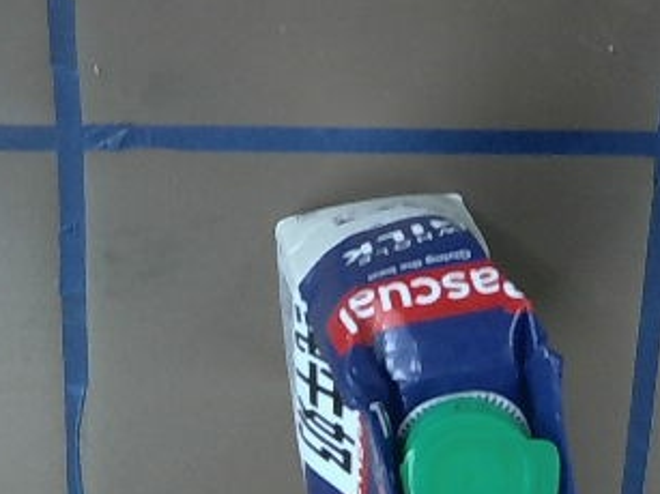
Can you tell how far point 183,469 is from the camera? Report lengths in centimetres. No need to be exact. 42 centimetres.
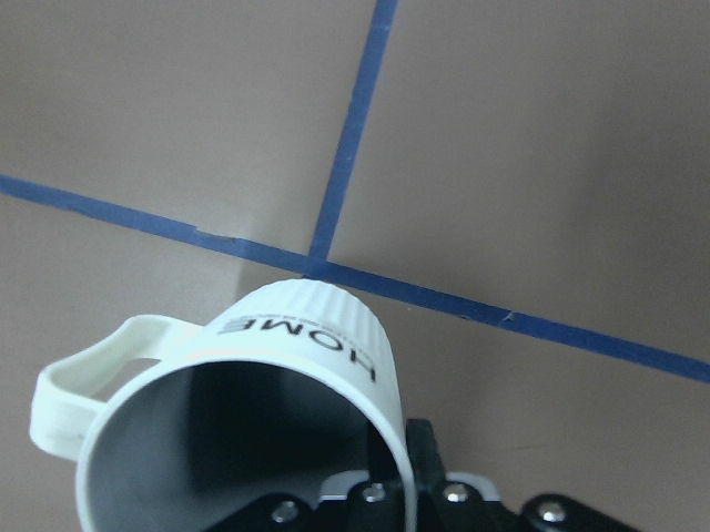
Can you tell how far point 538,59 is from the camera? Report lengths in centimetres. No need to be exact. 24 centimetres.
